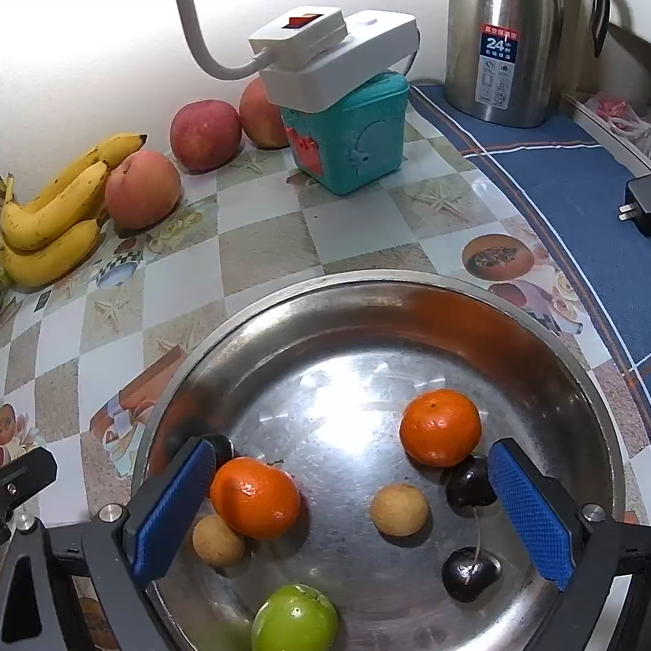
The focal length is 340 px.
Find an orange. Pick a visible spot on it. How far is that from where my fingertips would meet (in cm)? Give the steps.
Where the fingertips would meet: at (351, 439), depth ≈ 12.9 cm
Orange: at (441, 423), depth ≈ 13.6 cm
Ahead = object depth − fingertip depth = 13.6 − 12.9 = 0.7 cm
Right of the fingertips ≈ 3.7 cm
Down from the fingertips ≈ -0.4 cm
Distance = √(ahead² + right² + down²) = √(0.7² + 3.7² + (-0.4)²) = 3.8 cm
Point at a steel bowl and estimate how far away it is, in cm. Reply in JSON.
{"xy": [311, 375], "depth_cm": 18.1}
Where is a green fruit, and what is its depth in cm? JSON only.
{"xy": [296, 624], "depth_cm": 10.3}
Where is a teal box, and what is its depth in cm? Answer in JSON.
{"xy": [349, 144], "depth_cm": 20.0}
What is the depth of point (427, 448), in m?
0.138
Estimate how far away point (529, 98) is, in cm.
25.2
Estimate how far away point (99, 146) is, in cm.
22.6
